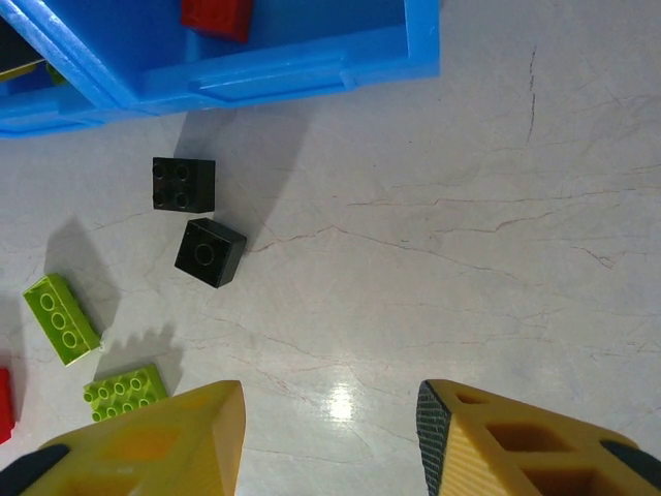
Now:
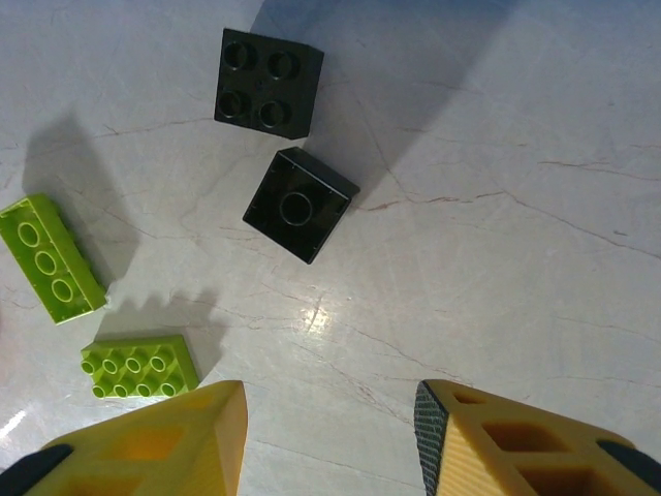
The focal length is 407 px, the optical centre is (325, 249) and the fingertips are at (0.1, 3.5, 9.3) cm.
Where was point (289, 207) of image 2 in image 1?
[200, 254]
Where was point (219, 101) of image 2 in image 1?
[153, 197]
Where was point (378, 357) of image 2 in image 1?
[284, 355]
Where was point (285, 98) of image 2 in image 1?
[188, 190]
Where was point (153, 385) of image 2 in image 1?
[134, 404]
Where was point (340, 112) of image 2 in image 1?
[230, 193]
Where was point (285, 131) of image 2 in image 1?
[192, 209]
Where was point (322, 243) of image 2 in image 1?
[222, 272]
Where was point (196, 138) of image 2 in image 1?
[150, 222]
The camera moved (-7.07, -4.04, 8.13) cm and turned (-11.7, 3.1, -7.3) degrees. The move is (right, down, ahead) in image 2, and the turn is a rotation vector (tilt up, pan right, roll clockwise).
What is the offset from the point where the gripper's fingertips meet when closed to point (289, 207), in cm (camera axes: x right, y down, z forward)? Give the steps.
In image 1: (200, 254)
Lens distortion: small
Without the rotation = (200, 254) rotated by (11.7, -3.1, 7.3) degrees = (178, 151)
Shift in x = 178 - 289 = -111 px
Pixels from centre = 178 - 325 = -147 px
Depth = (focal length × move right - pixels from centre × move ahead) / shift = (407 × (-7.07) - (-147) × 8.13) / (-111) = (-2877.49 - (-1195.11)) / (-111) = -1682.38 / (-111) = 15.2 cm
Right of the camera = (x - centre x) × depth / focal length = (289 - 325) × 15.2 / 407 = -1.3 cm
Down from the camera = (y - centre y) × depth / focal length = (207 - 249) × 15.2 / 407 = -1.6 cm
From the fingertips = (right, down, depth) - fingertips = (-1.3, -1.6, 15.2) - (0.1, 3.5, 9.3) = (-1.4, -5.1, 5.9) cm
Between the fingers? no
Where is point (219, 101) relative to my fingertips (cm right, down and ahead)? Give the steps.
In image 1: (153, 197)
Lens distortion: small
Without the rotation = (153, 197) rotated by (11.7, -3.1, 7.3) degrees = (130, 81)
Shift in x = 130 - 219 = -89 px
Pixels from centre = 130 - 325 = -195 px
Depth = (focal length × move right - pixels from centre × move ahead) / shift = (407 × (-7.07) - (-195) × 8.13) / (-89) = (-2877.49 - (-1585.35)) / (-89) = -1292.14 / (-89) = 14.5 cm
Right of the camera = (x - centre x) × depth / focal length = (219 - 325) × 14.5 / 407 = -3.8 cm
Down from the camera = (y - centre y) × depth / focal length = (101 - 249) × 14.5 / 407 = -5.3 cm
From the fingertips = (right, down, depth) - fingertips = (-3.8, -5.3, 14.5) - (0.1, 3.5, 9.3) = (-3.9, -8.8, 5.2) cm
Between the fingers? no
